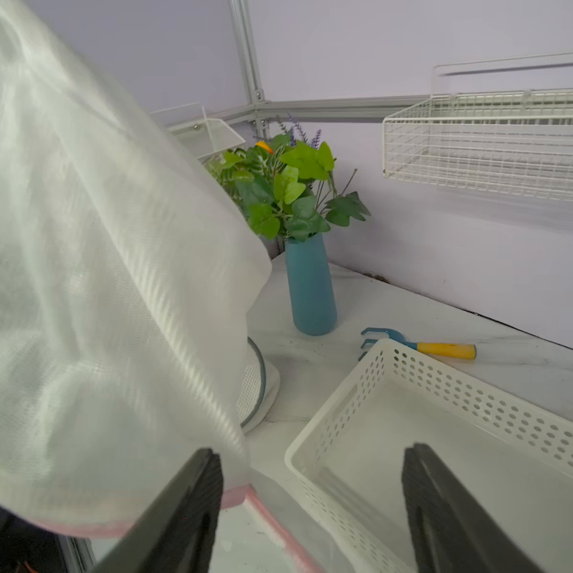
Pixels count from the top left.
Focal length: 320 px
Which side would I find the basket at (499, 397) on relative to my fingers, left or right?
Right.

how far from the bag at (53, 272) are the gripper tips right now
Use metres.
0.116 m.

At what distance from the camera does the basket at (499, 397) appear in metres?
0.443 m.

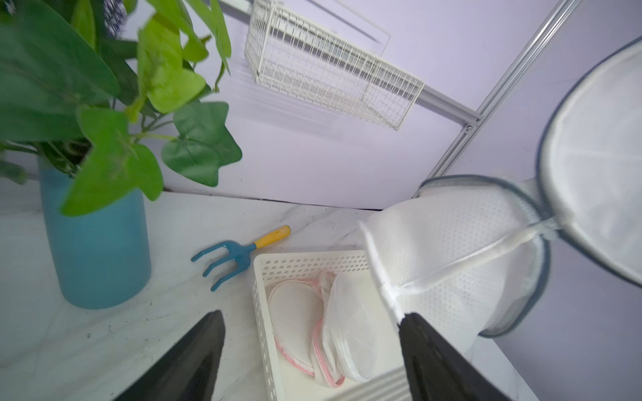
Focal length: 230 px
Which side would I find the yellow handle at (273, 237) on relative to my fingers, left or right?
Left.

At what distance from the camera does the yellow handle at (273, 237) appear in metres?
0.505 m.

